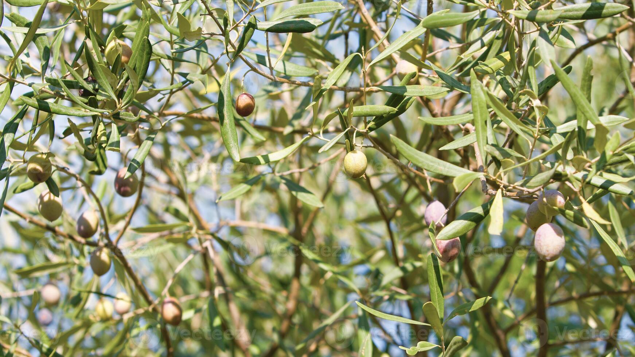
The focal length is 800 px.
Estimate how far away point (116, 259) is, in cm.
62.0
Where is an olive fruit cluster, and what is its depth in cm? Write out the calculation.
Location: (544, 226)
Endpoints: (545, 190), (548, 261)
Span in pixels = sqrt((548 - 545)^2 + (261 - 190)^2) = 71 px
Actual span: about 3.8 cm
Depth = focal length * actual span / span in pixels = 800 * 3.8 / 71 = 42.8 cm
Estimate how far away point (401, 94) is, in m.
0.460
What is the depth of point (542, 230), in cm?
43.4
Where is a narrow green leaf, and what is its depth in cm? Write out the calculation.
Location: (479, 113)
Endpoints: (472, 70), (485, 168)
Span in pixels = sqrt((485 - 472)^2 + (168 - 70)^2) = 99 px
Actual span: about 5.1 cm
Depth = focal length * actual span / span in pixels = 800 * 5.1 / 99 = 41.2 cm
